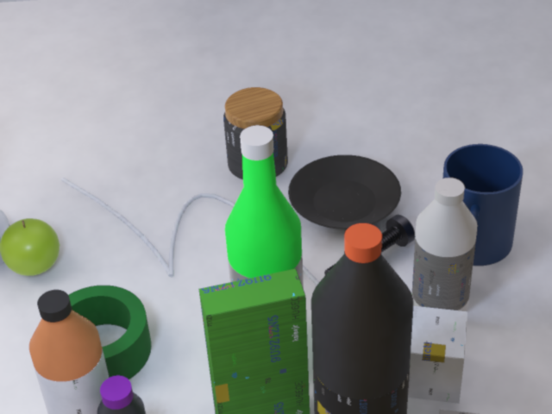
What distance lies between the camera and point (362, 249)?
859mm

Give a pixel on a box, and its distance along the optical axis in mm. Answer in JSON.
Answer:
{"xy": [437, 354], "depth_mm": 1081}

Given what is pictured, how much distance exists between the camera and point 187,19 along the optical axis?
170.2 cm

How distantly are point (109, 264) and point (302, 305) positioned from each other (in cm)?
38.1

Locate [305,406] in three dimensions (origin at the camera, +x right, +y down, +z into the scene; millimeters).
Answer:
(30, 203, 1095)

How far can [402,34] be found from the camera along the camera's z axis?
1645 mm

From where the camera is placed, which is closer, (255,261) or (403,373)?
(403,373)

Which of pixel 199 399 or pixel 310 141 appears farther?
pixel 310 141

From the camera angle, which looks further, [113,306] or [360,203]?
[360,203]

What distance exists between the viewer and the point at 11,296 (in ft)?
4.158

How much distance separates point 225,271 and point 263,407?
9.60 inches

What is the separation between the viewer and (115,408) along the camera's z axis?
3.334 feet

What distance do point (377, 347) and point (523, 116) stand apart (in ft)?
2.236

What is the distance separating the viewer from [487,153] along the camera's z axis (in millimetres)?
1266

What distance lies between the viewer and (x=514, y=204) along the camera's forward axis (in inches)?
48.31

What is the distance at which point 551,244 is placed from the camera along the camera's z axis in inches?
50.90

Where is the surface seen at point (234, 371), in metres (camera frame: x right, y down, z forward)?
(-0.040, 0.158, 1.032)

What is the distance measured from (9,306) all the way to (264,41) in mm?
613
